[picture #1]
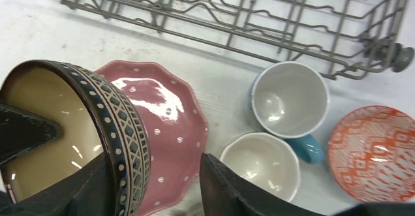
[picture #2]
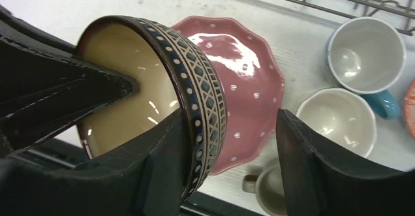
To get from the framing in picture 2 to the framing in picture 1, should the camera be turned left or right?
Right
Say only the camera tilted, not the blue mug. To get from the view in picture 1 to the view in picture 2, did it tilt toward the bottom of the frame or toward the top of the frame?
Toward the bottom of the frame
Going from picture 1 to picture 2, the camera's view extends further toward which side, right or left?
Left
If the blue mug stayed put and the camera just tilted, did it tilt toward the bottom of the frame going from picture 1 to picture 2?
Yes
